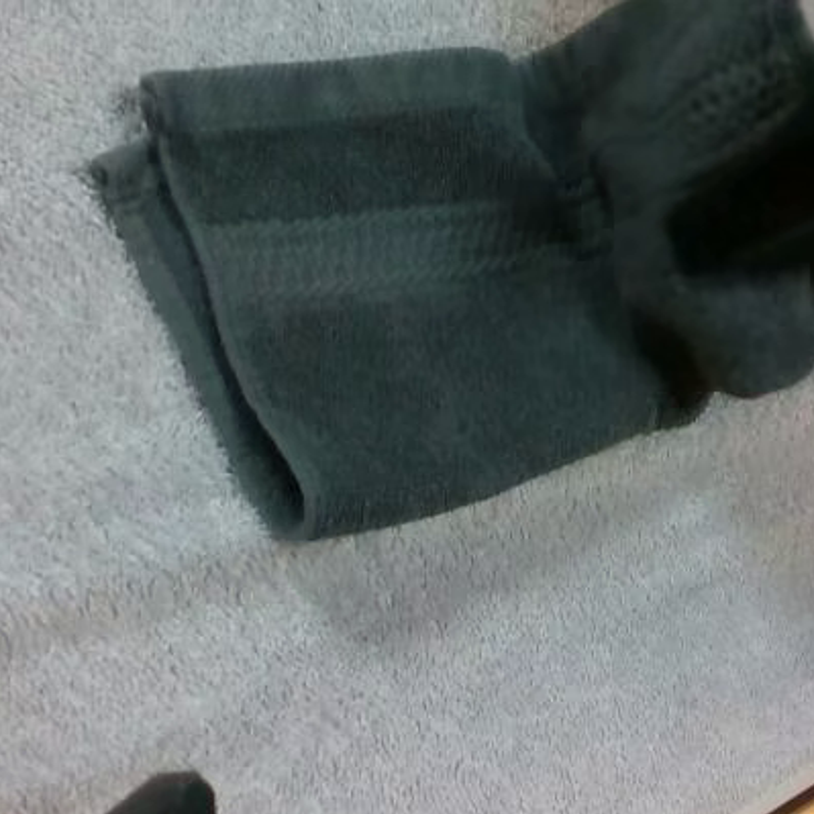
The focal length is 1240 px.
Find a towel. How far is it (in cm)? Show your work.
Position in the image: (419, 286)
Edges: (447, 51), (513, 485)
Apparent size = √((513 - 447)² + (485 - 51)²) = 439 px
Actual size ≈ 15.2 cm
Distance from the camera = focal length × actual size / apparent size = 1240 × 15.2 / 439 = 42.9 cm
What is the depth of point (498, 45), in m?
0.447
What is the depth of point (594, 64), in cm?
42.0
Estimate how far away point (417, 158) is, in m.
0.410
